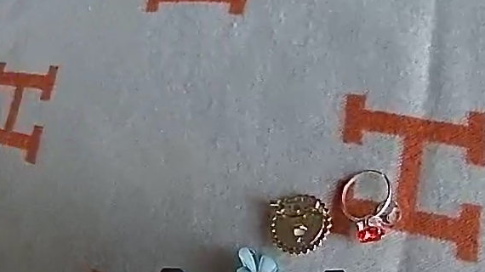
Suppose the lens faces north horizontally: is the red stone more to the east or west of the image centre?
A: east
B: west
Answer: A
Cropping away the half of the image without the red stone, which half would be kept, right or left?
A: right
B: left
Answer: A
